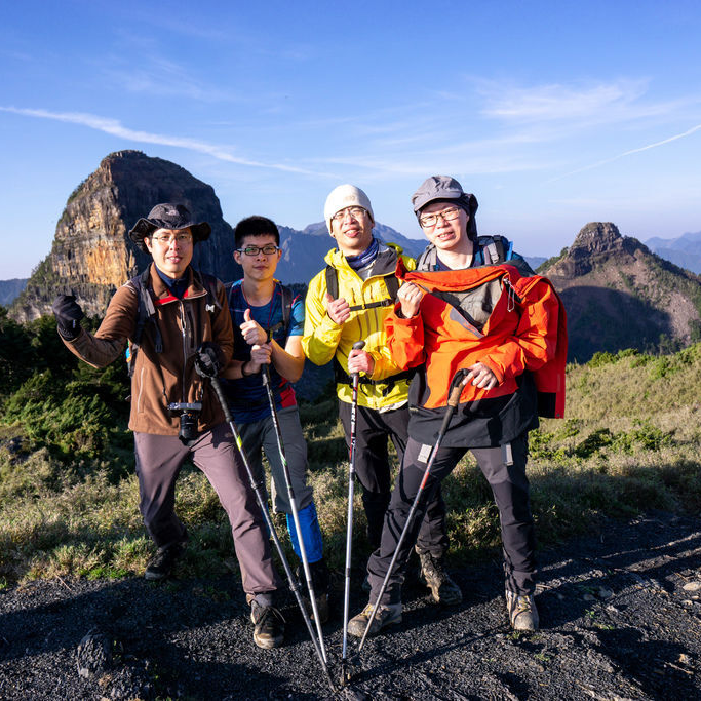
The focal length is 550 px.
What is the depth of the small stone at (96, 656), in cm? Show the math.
Endpoints: (93, 628), (93, 678)
Actual span: about 30.2 cm
Span in pixels = 678 - 628 = 50 px
Depth = focal length * actual span / span in pixels = 550 * 30.2 / 50 = 332.2 cm
